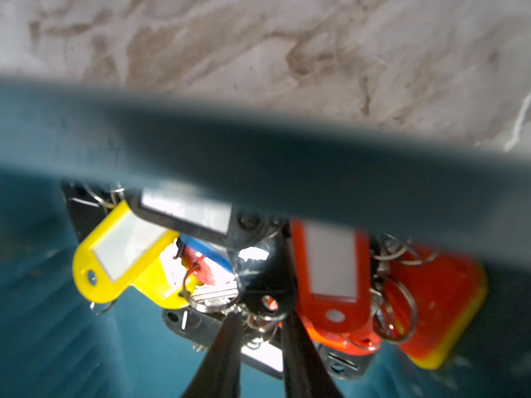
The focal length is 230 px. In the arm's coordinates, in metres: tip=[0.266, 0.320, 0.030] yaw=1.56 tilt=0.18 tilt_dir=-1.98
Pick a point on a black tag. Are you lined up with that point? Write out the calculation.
Black tag: at (268, 300)
Where the gripper would land: (263, 323)
Error right in the image ≈ 0.003 m
Error up in the image ≈ 0.020 m
Image right, in the arm's axes = (cos(yaw), sin(yaw)) = (cos(1.56), sin(1.56)) = (0.011, 1.000)
Image up, in the arm's axes = (-sin(yaw), cos(yaw)) = (-1.000, 0.011)
Move = error right × image right + error up × image up = 0.003 × (0.011, 1.000) + 0.020 × (-1.000, 0.011) = (-0.020, 0.003) m
Goal = tip + move = (0.266, 0.320) + (-0.020, 0.003) = (0.246, 0.323) m
Distance to move = √((-0.020)² + 0.003²) = 0.02022 m
Lined up (within 0.02 m)? 0.02022 ≥ 0.02, so no
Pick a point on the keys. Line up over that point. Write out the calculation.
Keys: at (330, 282)
Where the gripper would land: (263, 323)
Error right in the image ≈ 0.023 m
Error up in the image ≈ 0.031 m
Image right, in the arm's axes = (cos(yaw), sin(yaw)) = (cos(1.56), sin(1.56)) = (0.011, 1.000)
Image up, in the arm's axes = (-sin(yaw), cos(yaw)) = (-1.000, 0.011)
Move = error right × image right + error up × image up = 0.023 × (0.011, 1.000) + 0.031 × (-1.000, 0.011) = (-0.031, 0.023) m
Goal = tip + move = (0.266, 0.320) + (-0.031, 0.023) = (0.235, 0.343) m
Distance to move = √((-0.031)² + 0.023²) = 0.039 m
Already lined up (within 0.02 m)? 0.039 ≥ 0.02, so no
